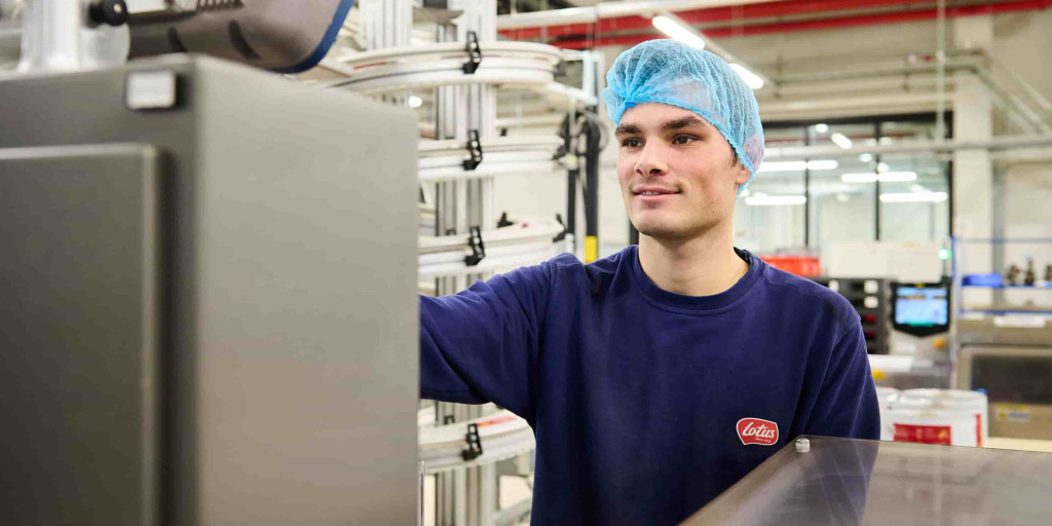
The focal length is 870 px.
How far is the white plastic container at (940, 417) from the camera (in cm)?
279.9
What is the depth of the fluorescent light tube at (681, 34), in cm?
600.0
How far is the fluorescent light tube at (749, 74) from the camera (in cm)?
777.0
